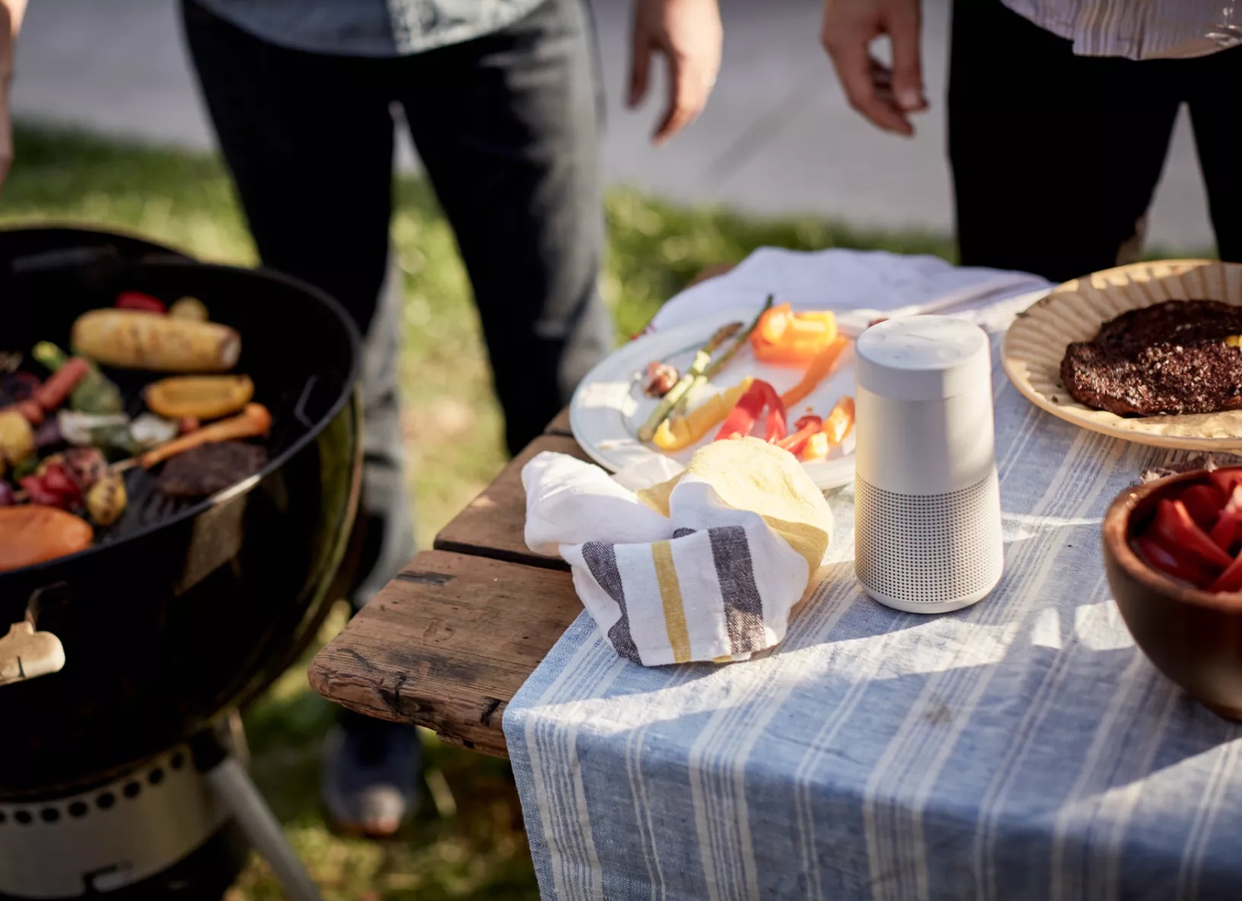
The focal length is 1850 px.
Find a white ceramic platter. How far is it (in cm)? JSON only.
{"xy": [678, 345], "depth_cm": 136.9}
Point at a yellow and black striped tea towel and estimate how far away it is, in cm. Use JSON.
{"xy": [686, 549], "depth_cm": 107.4}
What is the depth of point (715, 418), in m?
1.26
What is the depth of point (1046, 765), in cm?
98.8
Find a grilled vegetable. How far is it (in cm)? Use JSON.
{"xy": [155, 342], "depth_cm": 151.9}
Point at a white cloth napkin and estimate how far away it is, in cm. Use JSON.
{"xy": [857, 288], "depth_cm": 141.9}
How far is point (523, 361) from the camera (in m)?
1.76
